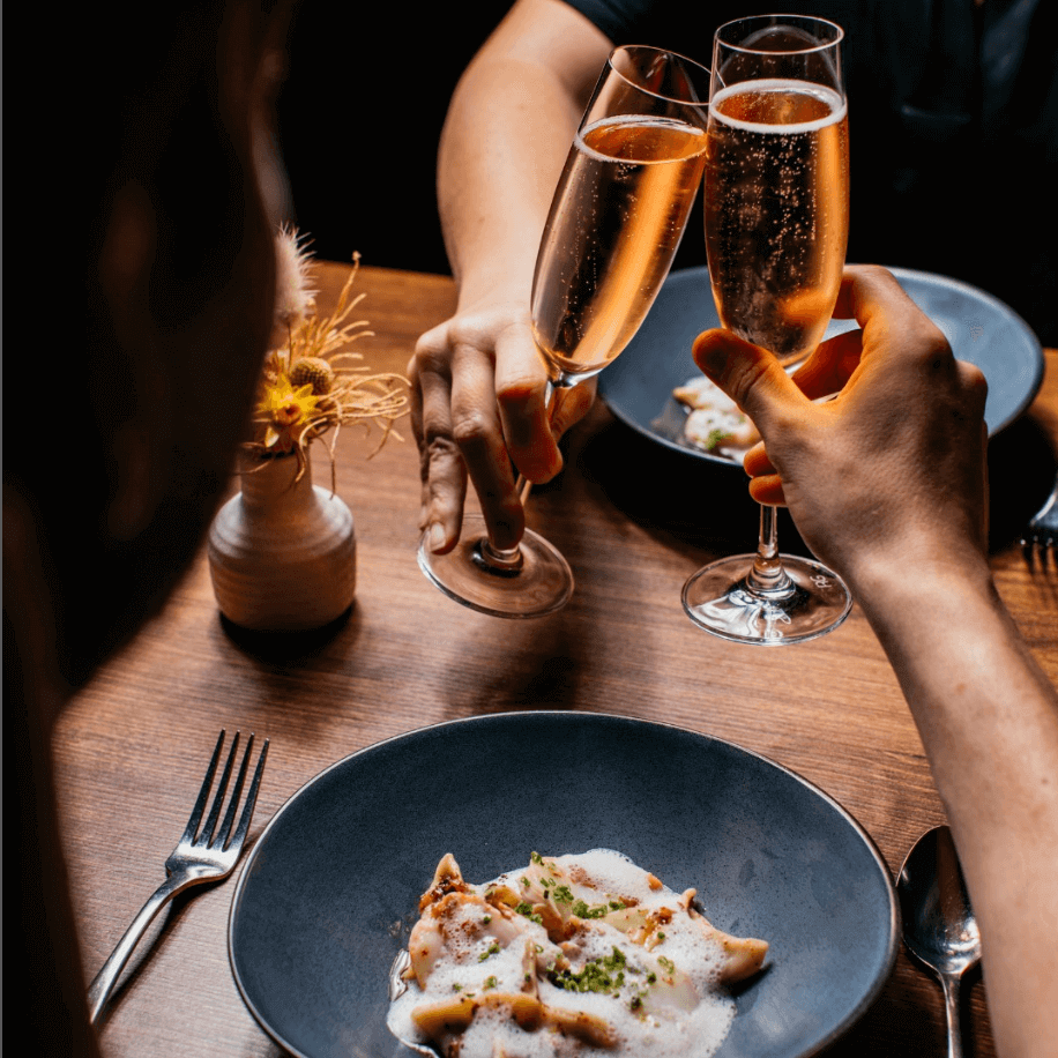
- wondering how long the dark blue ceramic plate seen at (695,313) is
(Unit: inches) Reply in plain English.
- My estimate is 9.5 inches.
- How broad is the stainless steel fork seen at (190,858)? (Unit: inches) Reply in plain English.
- Something like 0.8 inches.
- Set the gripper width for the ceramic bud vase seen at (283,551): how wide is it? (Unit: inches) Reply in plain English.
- Just about 2.9 inches.
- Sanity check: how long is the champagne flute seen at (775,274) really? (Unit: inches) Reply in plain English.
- About 9.6 inches.
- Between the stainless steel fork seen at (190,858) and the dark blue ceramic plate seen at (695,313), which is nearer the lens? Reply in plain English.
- The closer one is the stainless steel fork.
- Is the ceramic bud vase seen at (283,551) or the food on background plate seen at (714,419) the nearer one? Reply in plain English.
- The ceramic bud vase, I think.
